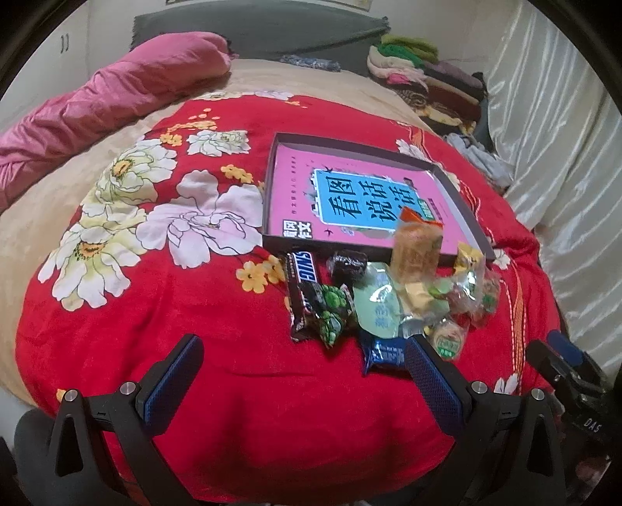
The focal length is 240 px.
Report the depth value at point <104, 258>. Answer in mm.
About 183 mm.

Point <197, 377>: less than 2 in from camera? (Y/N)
N

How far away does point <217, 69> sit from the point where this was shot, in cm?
Roughly 59.3 cm from the viewpoint.

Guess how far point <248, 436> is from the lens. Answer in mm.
Maybe 138 mm.

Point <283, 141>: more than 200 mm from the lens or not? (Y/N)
Y

